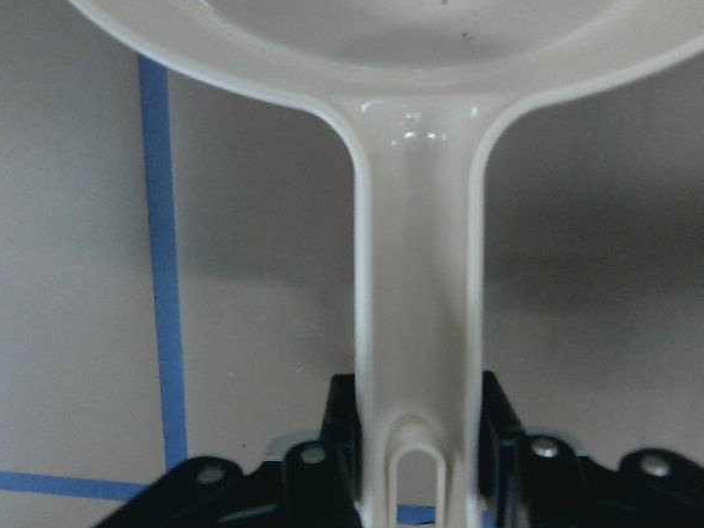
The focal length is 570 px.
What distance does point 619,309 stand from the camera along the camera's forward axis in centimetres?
20.7

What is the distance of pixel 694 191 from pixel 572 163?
1.74 inches

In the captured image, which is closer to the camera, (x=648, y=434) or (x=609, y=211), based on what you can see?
(x=609, y=211)

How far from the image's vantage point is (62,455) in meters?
0.245

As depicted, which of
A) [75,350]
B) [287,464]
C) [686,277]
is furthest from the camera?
[75,350]

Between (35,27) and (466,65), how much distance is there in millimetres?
146

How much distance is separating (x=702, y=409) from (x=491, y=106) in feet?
0.513

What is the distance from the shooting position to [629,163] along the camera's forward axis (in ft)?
0.631

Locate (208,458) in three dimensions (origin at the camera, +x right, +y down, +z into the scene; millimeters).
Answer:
(-26, 35, 104)

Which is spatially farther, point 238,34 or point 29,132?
point 29,132

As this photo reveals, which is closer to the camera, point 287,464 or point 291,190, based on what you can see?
point 287,464

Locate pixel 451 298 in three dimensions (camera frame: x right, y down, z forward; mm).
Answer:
(27, 9, 152)

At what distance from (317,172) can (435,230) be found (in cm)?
6.5

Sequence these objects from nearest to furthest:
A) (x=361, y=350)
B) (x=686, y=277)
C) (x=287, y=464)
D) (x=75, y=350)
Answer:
(x=287, y=464) < (x=361, y=350) < (x=686, y=277) < (x=75, y=350)

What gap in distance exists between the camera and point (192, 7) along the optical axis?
0.176m

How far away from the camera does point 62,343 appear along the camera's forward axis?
0.230m

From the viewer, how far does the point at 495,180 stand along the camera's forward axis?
198mm

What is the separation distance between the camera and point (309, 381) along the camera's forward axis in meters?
0.226

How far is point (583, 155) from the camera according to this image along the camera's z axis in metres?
0.193

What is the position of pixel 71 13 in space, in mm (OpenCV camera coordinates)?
(-94, -84, 194)

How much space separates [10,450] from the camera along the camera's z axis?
0.810 ft

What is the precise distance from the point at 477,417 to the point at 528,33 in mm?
119

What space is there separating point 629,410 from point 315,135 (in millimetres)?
159
